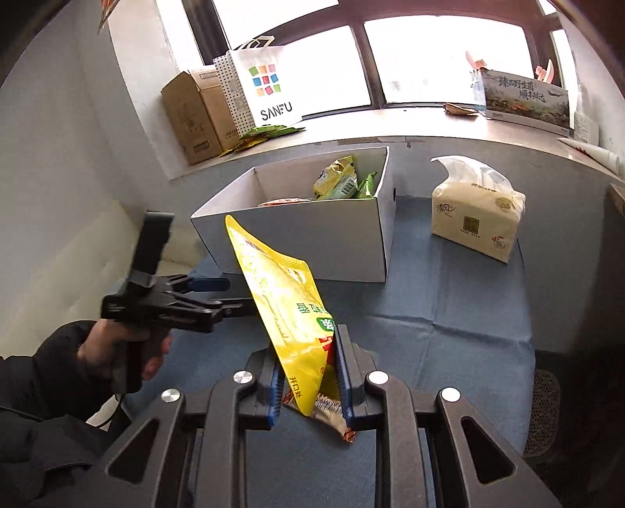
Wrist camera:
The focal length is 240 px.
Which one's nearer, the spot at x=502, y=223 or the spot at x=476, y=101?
spot at x=502, y=223
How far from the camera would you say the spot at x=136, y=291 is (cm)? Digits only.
18.1
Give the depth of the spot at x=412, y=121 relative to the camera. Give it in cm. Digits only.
46.6
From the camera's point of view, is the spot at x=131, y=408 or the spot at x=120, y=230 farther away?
spot at x=120, y=230
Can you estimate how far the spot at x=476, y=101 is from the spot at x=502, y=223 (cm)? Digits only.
67.3
